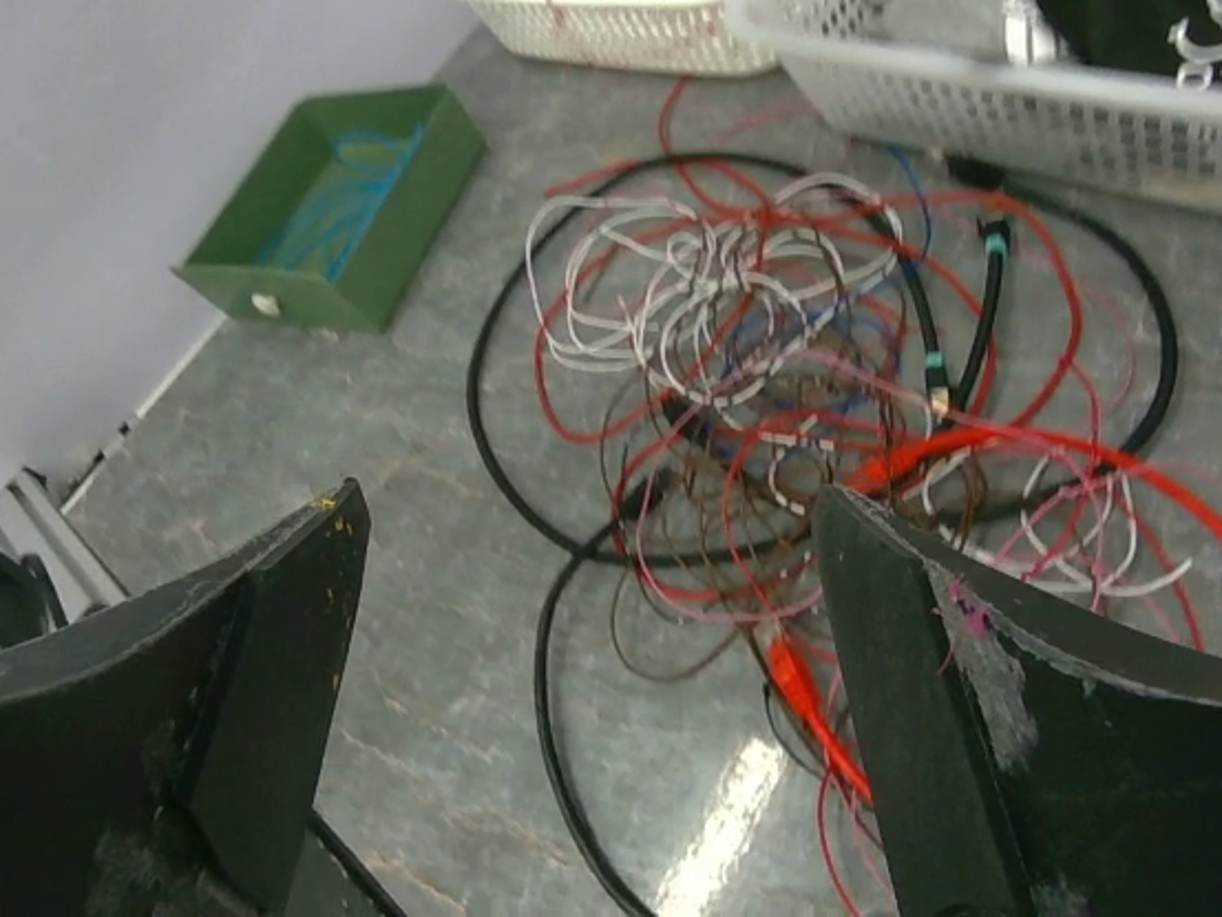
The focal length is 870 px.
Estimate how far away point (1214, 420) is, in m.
0.364
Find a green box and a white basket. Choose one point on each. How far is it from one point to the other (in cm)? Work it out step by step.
Green box: pixel (319, 244), depth ≈ 71.6 cm
White basket: pixel (1220, 153), depth ≈ 35.9 cm
Offset in the image plane ≈ 49.5 cm
Depth offset = 71.6 - 35.9 = 35.7 cm
Distance = √(offset in the image plane² + depth offset²) = √(49.5² + 35.7²) = 61.0 cm
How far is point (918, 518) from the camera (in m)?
0.381
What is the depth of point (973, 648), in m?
0.087
